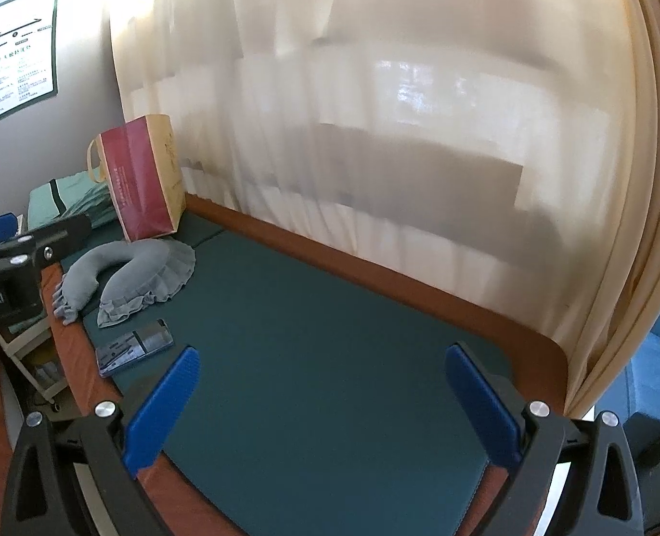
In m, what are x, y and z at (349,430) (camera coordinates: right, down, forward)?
(0.028, 0.227, 0.370)

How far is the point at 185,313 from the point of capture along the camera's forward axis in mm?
544

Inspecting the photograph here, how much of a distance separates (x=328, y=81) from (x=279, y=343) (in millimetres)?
516

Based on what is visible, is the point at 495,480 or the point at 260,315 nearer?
the point at 495,480

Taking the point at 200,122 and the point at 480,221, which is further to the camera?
the point at 200,122

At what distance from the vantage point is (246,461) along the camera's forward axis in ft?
1.060

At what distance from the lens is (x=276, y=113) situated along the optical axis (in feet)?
2.082

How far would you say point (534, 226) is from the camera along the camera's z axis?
441 mm

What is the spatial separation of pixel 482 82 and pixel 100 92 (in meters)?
1.652

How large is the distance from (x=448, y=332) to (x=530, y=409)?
1.621 feet

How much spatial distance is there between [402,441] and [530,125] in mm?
518

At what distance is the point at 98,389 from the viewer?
37.8cm

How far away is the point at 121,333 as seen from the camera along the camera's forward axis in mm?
481

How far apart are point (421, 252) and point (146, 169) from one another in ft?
2.320

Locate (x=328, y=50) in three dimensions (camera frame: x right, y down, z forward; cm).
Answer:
(0.0, -43.2, 47.5)

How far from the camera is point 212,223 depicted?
86.0cm

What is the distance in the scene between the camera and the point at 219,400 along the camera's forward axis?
15.68 inches

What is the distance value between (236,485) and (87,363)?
0.390 m

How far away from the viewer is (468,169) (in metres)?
0.466

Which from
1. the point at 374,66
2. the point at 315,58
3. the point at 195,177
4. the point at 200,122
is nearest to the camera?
the point at 374,66

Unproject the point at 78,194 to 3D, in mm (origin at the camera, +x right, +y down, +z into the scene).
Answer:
(-935, -279, 789)

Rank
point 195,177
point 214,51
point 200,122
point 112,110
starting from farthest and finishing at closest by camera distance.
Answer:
point 112,110 > point 195,177 > point 200,122 > point 214,51

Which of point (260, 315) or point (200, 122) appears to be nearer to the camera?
point (260, 315)
